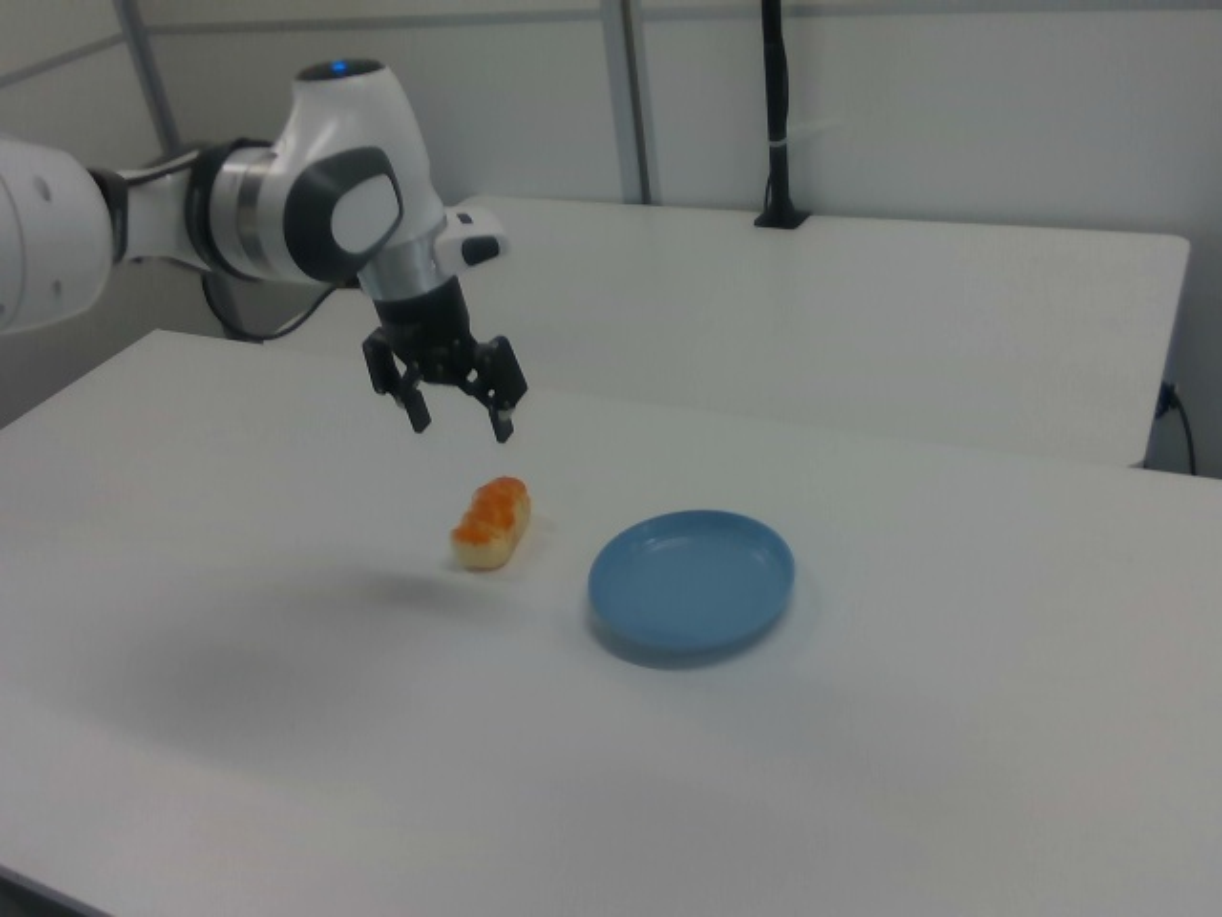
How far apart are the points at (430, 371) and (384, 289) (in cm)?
11.0
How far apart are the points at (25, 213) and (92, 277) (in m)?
0.055
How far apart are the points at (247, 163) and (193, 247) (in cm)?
7.8
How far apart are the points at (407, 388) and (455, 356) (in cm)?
7.1
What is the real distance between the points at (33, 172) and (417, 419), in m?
0.491
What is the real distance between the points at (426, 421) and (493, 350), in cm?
14.7
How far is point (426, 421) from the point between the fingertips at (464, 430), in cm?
4.5
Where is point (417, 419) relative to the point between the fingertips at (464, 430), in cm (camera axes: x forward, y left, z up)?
0.5, 4.6, 1.1
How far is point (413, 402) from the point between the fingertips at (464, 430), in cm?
5.5
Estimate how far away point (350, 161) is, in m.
0.847
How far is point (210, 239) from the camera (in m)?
0.861
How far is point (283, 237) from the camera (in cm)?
82.3
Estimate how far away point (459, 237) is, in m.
0.952
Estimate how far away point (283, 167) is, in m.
0.831
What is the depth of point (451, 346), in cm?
100.8
